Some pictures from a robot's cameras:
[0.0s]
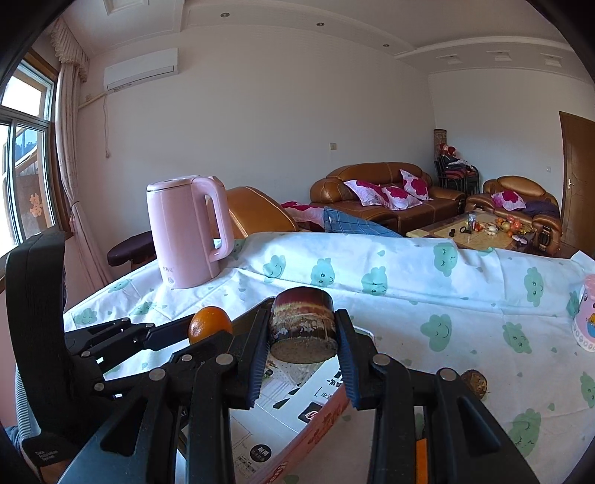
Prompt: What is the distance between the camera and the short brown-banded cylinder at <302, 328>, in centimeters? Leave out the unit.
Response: 10

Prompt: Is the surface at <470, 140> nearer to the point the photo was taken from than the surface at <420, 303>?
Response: no

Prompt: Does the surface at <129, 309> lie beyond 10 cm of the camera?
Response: yes

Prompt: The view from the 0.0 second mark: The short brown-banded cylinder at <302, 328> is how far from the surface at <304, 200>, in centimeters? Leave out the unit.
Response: 257

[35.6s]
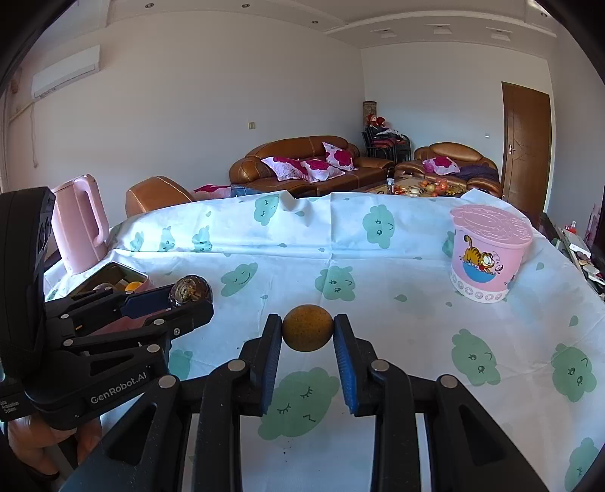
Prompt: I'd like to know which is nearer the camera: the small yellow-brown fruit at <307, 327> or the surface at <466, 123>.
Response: small yellow-brown fruit at <307, 327>

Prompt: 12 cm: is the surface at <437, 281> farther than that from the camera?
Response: yes

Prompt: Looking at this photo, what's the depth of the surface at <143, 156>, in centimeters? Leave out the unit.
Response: 168

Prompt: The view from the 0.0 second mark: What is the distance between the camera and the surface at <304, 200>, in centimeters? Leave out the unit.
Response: 257

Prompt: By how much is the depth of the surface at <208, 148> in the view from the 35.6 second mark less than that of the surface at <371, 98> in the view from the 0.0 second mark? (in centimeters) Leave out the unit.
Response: 43

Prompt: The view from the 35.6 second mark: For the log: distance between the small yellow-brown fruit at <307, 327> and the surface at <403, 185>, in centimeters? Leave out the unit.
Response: 191

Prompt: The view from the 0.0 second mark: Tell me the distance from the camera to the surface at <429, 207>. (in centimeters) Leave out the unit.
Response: 230

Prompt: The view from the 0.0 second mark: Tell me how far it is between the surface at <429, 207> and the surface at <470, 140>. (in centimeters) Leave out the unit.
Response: 212

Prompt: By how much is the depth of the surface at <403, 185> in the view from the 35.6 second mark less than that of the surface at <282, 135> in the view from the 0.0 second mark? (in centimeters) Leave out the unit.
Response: 51

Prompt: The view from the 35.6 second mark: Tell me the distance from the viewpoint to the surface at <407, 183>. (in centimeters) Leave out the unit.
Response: 182

